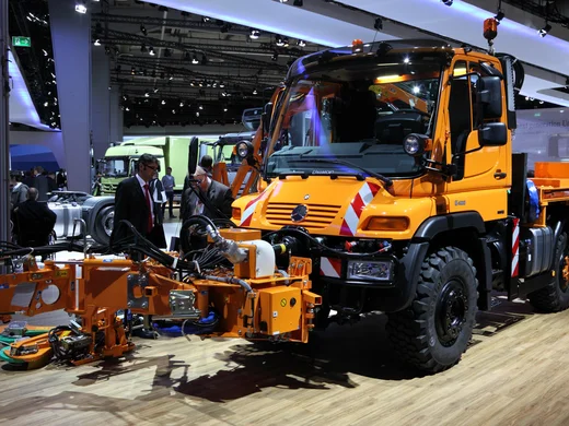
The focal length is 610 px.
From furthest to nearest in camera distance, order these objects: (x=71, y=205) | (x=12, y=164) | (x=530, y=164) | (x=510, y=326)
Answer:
(x=12, y=164)
(x=530, y=164)
(x=71, y=205)
(x=510, y=326)

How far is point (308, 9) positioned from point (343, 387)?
8.15 meters

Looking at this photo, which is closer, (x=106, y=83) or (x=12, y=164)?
(x=106, y=83)

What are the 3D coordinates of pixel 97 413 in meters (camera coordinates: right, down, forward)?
(-1.16, 1.24, 3.78)

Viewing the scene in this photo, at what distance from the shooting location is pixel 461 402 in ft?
13.3

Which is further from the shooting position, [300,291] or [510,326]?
[510,326]

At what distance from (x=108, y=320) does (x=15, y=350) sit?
2.35 ft

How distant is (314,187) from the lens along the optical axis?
178 inches

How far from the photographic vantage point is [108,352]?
15.7ft

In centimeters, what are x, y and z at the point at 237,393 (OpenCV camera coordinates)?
(-32, 123, 416)

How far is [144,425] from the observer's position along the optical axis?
11.8ft

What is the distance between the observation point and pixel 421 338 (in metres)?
4.27

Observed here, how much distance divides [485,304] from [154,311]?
8.96 feet

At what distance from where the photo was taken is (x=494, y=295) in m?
5.60

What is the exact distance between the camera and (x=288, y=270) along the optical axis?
13.7 ft

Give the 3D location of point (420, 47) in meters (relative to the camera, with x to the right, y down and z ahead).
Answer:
(1.02, -1.24, 4.55)

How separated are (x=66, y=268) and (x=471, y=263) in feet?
9.76

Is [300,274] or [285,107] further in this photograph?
[285,107]

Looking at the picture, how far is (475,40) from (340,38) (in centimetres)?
273

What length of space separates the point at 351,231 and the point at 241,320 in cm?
99

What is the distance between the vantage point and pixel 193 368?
471 centimetres

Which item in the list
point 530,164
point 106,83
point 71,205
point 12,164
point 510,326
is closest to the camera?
point 510,326

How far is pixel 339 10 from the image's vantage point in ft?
37.8
